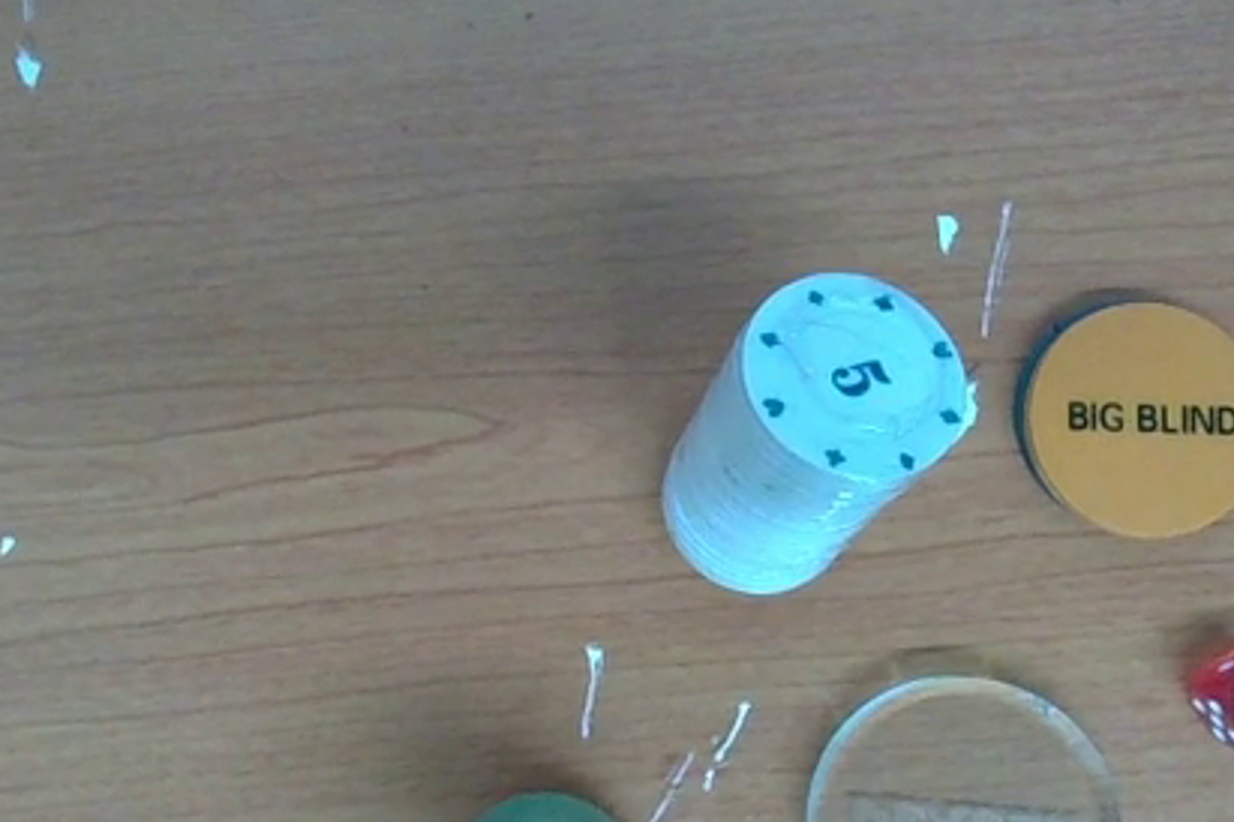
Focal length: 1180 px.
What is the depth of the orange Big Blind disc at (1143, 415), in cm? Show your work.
Real size ≈ 4.8 cm
Edge pixels: (1143, 304), (1143, 538)
Apparent size = 538 - 304 = 234 px
Depth = focal length × real size / apparent size = 1180 × 4.8 / 234 = 24.2 cm
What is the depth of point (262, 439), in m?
0.25
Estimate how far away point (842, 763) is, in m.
0.24
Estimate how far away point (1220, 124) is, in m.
0.25
